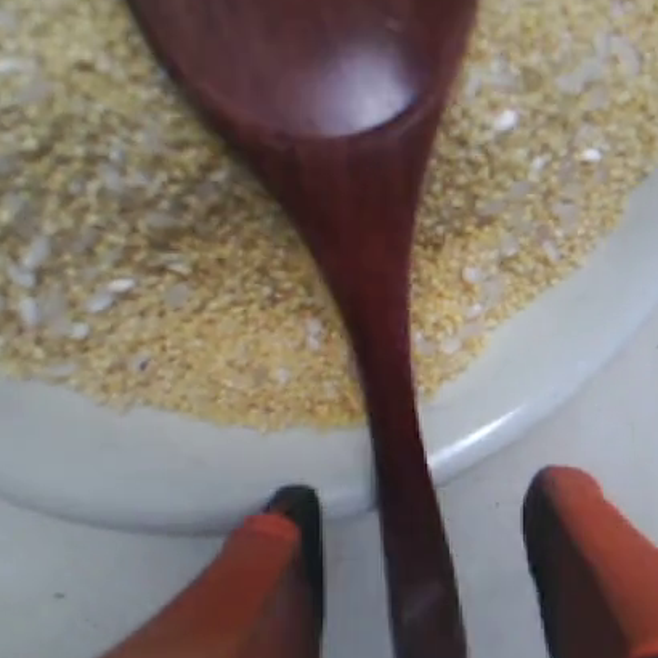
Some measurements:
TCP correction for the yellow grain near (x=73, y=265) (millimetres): left: 47, up: 45
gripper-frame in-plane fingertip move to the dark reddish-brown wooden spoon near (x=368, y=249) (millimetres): left: 9, up: 46
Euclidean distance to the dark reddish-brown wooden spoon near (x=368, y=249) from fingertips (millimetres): 47
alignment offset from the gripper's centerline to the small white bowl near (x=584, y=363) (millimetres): right: 26, up: 22
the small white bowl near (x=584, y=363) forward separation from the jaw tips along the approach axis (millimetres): 21
